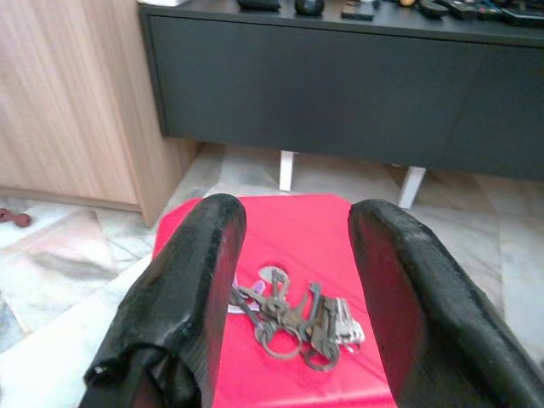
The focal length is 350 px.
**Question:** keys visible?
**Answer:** yep

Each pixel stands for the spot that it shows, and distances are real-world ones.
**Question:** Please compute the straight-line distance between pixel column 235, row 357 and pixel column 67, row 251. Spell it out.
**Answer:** eighty-two centimetres

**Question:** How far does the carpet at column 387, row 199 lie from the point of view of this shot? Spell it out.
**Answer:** not visible

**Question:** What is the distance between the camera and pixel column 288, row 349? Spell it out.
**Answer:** twenty-nine centimetres

